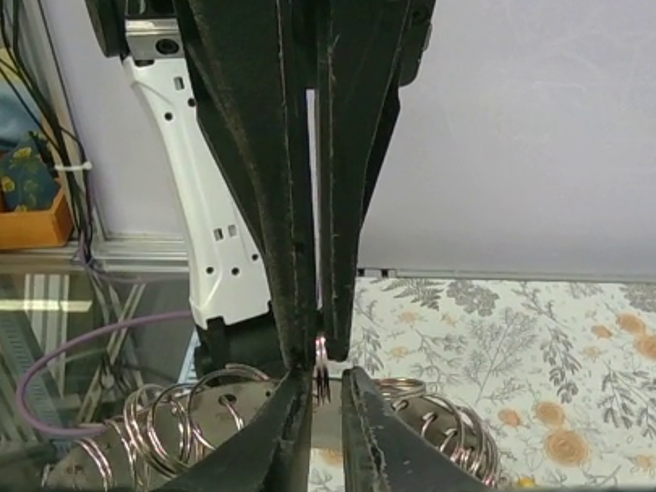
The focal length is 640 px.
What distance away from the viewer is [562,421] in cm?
57.7

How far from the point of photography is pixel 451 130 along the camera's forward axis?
0.73m

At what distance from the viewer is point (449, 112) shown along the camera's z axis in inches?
28.28

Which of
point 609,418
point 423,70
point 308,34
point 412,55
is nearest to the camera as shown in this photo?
point 308,34

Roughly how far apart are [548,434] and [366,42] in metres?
0.53

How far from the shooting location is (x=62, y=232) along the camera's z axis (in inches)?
31.79

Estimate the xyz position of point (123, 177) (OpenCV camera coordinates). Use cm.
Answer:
(-24.9, -8.3, 78.2)

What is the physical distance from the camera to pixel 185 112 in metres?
0.43

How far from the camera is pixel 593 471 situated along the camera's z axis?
0.53m

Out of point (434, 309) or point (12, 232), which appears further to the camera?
point (12, 232)

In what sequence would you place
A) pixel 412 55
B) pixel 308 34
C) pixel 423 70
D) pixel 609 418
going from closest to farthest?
pixel 308 34 < pixel 412 55 < pixel 609 418 < pixel 423 70

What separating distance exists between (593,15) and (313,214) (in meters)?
0.63

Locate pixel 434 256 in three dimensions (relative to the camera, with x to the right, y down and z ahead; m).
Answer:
(0.139, 0.015, 0.828)

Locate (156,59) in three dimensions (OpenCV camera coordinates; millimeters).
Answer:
(-111, -120, 421)

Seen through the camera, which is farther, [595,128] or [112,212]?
[112,212]

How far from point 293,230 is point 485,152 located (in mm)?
652

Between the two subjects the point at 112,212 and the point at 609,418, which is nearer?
the point at 609,418

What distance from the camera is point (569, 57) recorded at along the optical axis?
67.7 centimetres

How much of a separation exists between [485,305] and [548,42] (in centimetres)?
28.5

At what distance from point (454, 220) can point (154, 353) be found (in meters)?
0.39

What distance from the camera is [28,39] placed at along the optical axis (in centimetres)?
67.6

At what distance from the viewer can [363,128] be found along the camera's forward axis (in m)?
0.12

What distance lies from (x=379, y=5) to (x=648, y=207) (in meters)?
0.76
